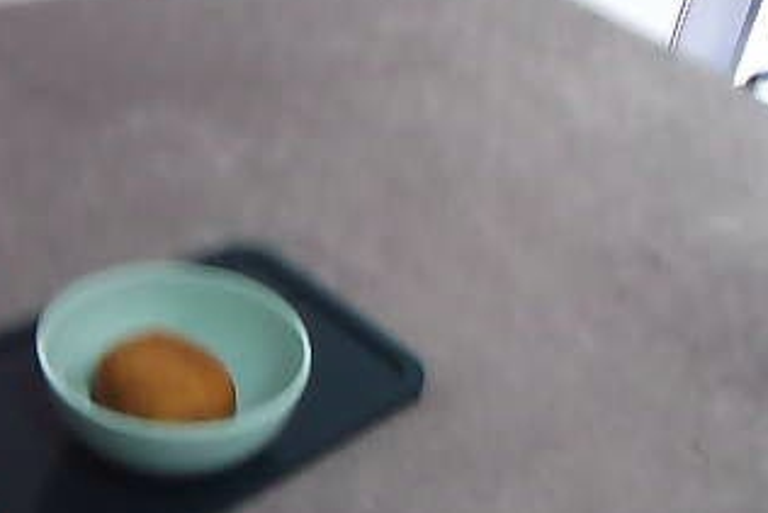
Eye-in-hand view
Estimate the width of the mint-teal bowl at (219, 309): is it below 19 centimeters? Yep
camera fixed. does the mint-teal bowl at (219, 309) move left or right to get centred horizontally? Right
